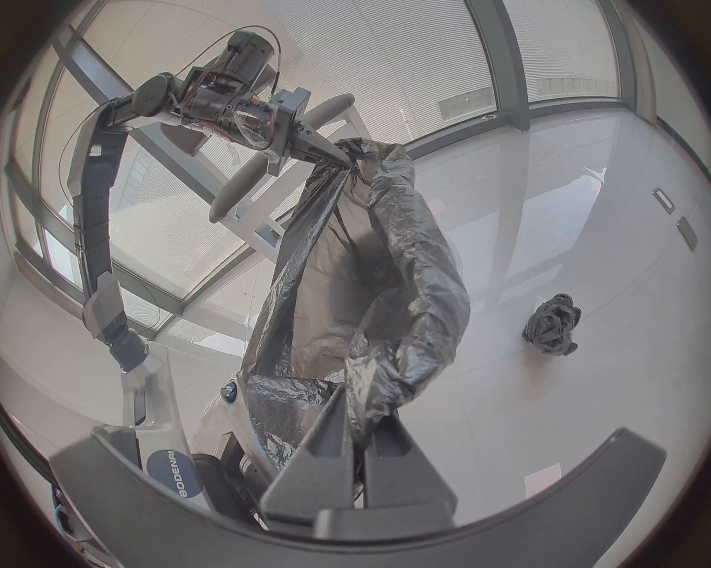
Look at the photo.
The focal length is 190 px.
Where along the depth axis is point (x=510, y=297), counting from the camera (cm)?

Roughly 38.0 cm from the viewpoint.

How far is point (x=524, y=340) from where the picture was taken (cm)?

It's roughly 32.5 cm from the lens.

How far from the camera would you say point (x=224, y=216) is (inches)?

It's about 12.1 in away.

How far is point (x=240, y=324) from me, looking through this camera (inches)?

I'd say 34.2 in.

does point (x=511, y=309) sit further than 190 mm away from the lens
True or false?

true

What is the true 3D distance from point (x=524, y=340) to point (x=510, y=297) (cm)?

Estimated: 10.6 cm.

